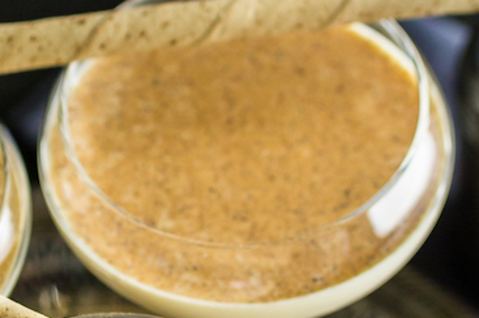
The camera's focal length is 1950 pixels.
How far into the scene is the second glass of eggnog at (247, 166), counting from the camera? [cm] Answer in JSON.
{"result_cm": 47.7}
